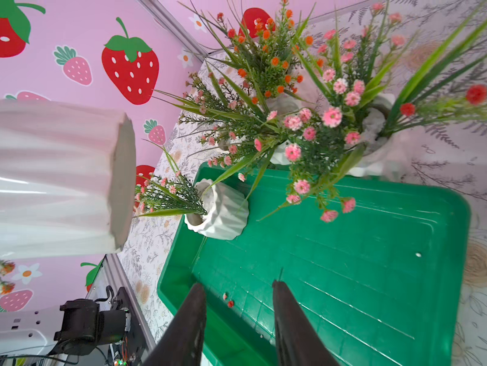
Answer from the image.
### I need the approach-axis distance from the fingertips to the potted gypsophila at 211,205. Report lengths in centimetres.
The fingertips would come level with the potted gypsophila at 211,205 after a forward move of 23 cm.

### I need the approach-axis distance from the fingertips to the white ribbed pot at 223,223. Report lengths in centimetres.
The fingertips would come level with the white ribbed pot at 223,223 after a forward move of 21 cm.

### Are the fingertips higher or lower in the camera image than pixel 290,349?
The fingertips are higher in the camera image.

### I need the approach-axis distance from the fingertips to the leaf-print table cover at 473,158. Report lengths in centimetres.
The fingertips would come level with the leaf-print table cover at 473,158 after a forward move of 14 cm.

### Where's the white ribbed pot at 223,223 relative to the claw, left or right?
To bring the tool in line with the white ribbed pot at 223,223, nudge it left.

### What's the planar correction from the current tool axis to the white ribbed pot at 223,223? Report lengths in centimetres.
The alignment correction needed for the white ribbed pot at 223,223 in the gripper frame is 2 cm to the left and 12 cm down.

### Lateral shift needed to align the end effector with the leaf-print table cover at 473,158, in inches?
Measured left/right from the fingertips, the leaf-print table cover at 473,158 sits 9 in to the right.

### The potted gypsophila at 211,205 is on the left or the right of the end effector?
To line up with the potted gypsophila at 211,205, the gripper must shift left.

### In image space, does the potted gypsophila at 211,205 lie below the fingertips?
No.

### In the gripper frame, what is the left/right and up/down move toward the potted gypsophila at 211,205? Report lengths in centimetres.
To center the potted gypsophila at 211,205 on the tool axis, the gripper moves 5 cm to the left and 11 cm down.

